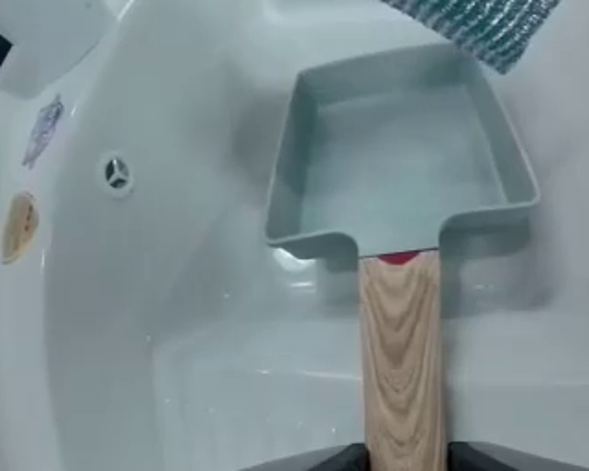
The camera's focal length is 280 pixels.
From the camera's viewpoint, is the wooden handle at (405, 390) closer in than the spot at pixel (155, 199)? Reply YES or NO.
YES
